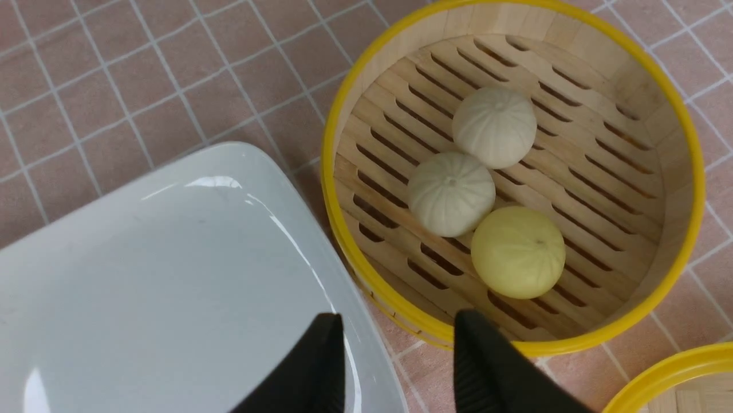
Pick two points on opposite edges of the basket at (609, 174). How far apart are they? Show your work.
Real size ~ 22.2 cm
Edges: (322, 178), (703, 178)
Size in pixels = 703 - 322 = 381 px
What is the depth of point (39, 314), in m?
0.340
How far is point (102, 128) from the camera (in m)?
0.386
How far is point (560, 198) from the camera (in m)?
0.338
